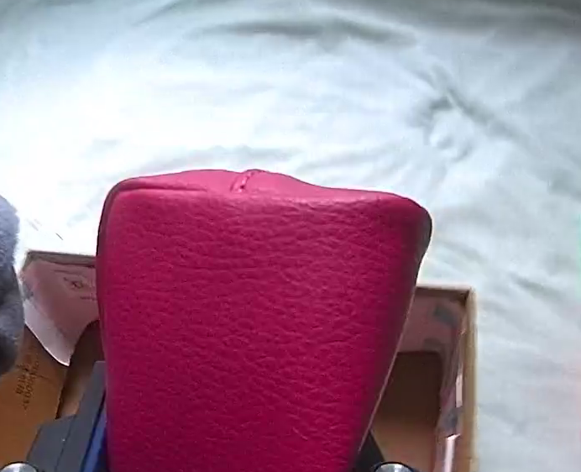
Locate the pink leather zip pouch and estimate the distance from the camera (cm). (240,390), 8.2 centimetres
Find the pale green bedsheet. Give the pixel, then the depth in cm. (282,97), 53.2 centimetres
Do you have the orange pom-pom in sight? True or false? False.
